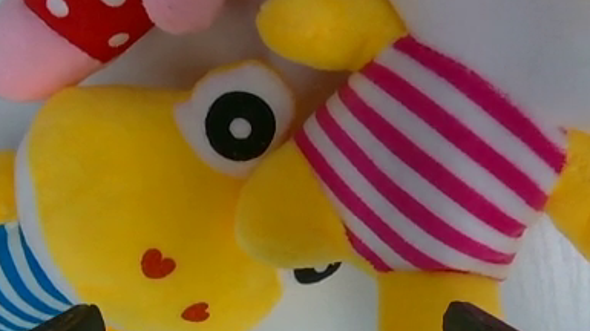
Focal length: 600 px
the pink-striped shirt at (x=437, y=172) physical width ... 7.2cm
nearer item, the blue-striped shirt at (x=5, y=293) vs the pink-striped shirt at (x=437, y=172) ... The pink-striped shirt
